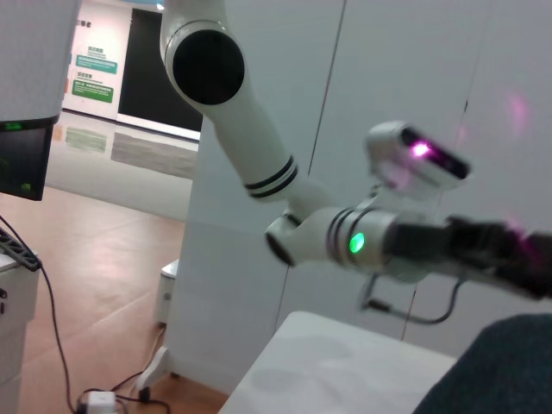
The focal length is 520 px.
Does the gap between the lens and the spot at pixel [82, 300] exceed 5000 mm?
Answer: Nope
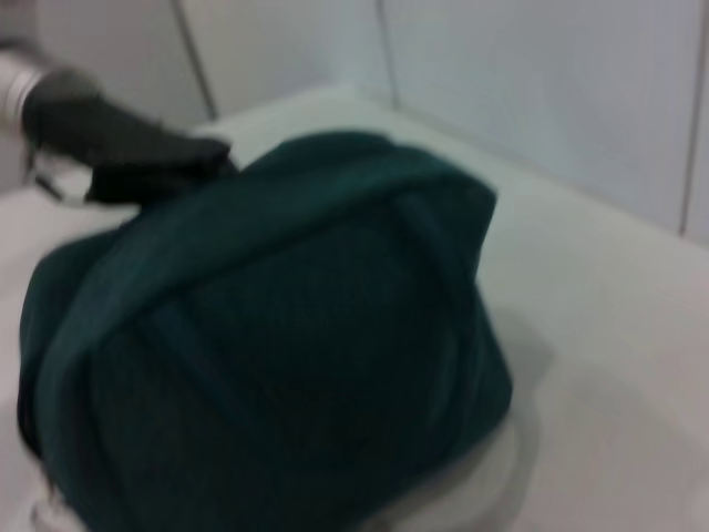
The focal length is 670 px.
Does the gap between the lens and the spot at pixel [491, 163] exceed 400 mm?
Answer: Yep
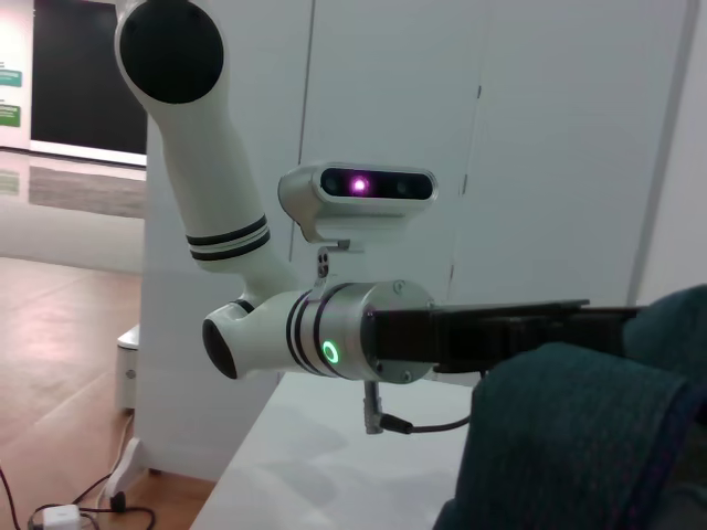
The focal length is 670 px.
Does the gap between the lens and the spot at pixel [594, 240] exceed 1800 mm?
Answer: Nope
